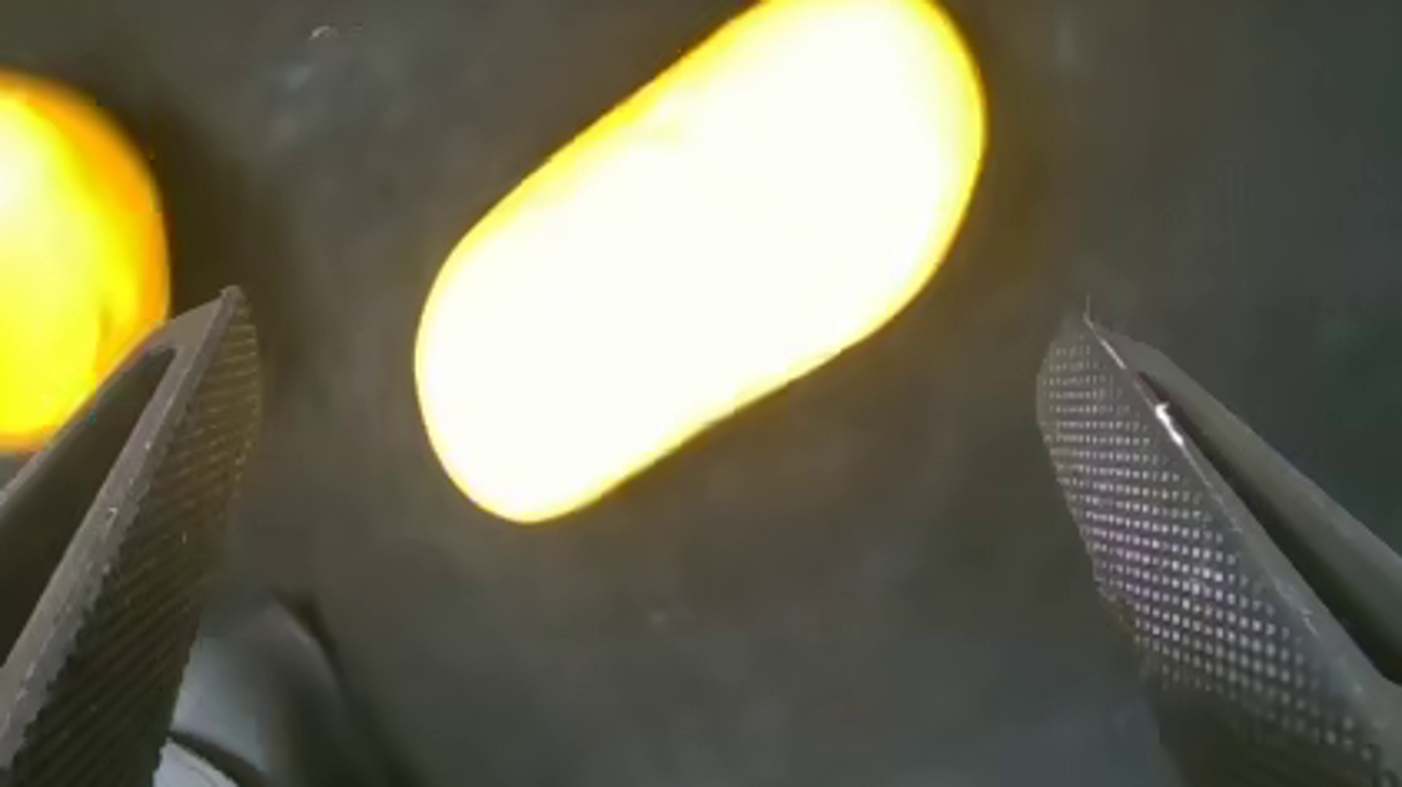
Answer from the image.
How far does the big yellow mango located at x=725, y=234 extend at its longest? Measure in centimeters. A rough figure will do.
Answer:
Judging from the image, the big yellow mango located at x=725, y=234 is about 12cm long.
